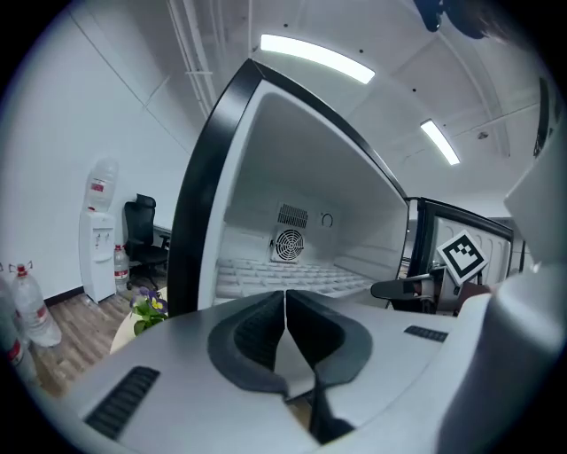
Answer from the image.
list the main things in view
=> open white-lined box, water dispenser, bottles, office chair, flowers, black-and-white marker, ceiling lights
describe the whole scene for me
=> The gripper is facing an open box with a white interior and a dark outer edge, with a round vent at the back. To the left there's a water dispenser, large plastic bottles, a black office chair and a plant with purple and yellow flowers. A black-and-white square marker is on the right, and bright strip lights are on the ceiling.
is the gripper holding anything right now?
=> No, I can't see anything held between the fingers.
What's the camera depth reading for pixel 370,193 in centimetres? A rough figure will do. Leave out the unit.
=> 24
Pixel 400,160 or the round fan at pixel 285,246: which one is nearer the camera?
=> round fan at pixel 285,246
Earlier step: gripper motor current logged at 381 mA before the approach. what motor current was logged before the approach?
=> The logged gripper motor current was 381 mA.
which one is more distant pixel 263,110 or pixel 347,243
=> pixel 347,243
